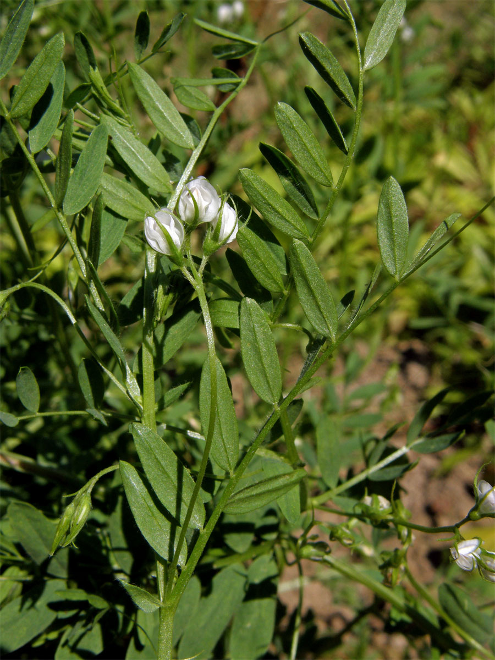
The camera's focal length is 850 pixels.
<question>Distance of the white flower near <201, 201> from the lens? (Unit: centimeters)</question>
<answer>11.2 centimeters</answer>
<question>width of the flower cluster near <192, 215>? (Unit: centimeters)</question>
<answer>1.2 centimeters</answer>
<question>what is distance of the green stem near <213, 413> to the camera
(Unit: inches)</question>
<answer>4.2 inches</answer>
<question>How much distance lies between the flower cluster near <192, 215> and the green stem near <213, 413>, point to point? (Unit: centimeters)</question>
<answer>2.6 centimeters</answer>
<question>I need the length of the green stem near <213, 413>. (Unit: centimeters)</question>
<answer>4.4 centimeters</answer>
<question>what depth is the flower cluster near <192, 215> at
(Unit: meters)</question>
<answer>0.111 meters</answer>
